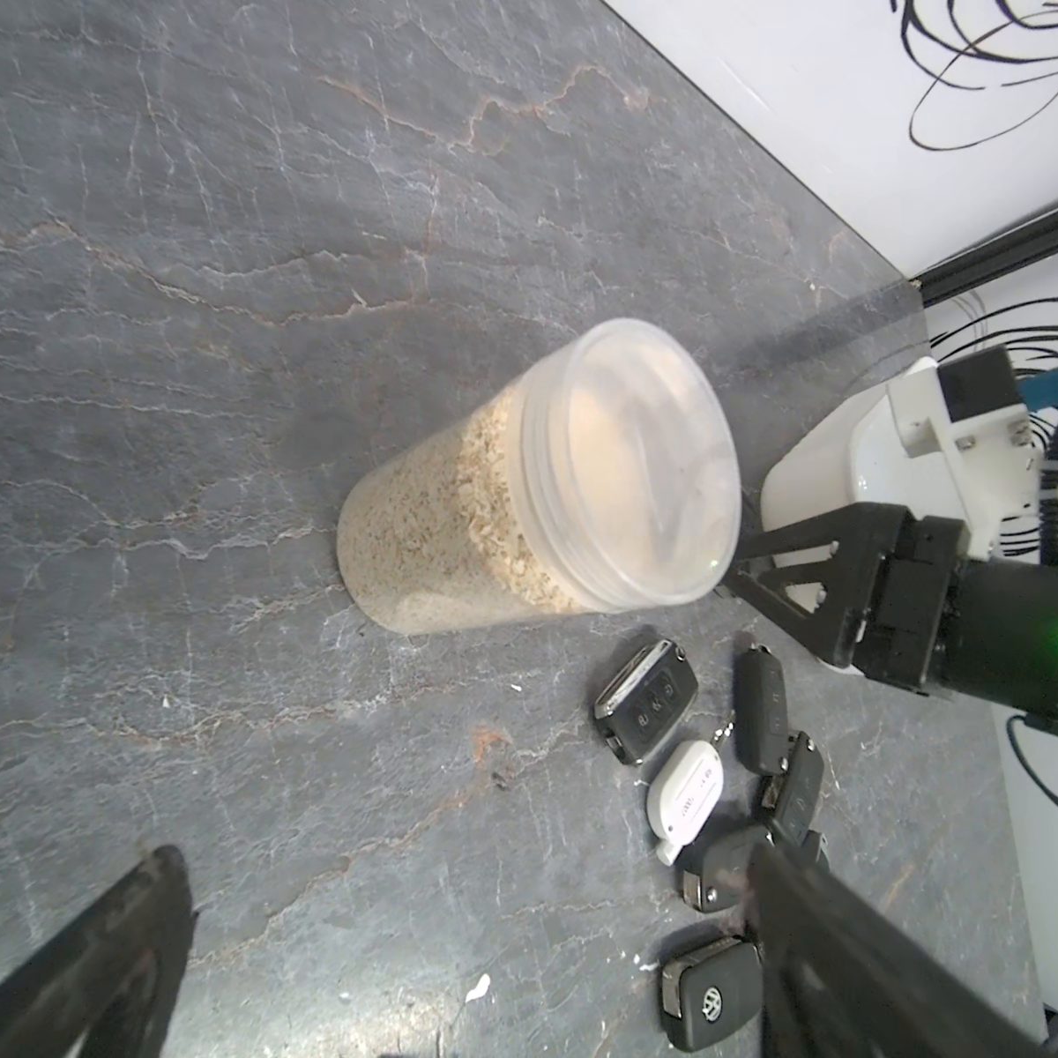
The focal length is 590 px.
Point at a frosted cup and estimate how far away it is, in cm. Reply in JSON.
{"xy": [567, 504], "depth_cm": 12.1}
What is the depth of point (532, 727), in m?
0.258
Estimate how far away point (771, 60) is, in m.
0.478
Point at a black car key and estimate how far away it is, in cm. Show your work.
Position in the image: (649, 692)
Edge pixels: (618, 673), (674, 727)
Size in the image = √((674 − 618)² + (727 − 673)²) = 78 px
Physical size ≈ 3.5 cm
Depth = focal length × physical size / size in the image = 590 × 3.5 / 78 = 26.5 cm
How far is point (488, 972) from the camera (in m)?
0.225
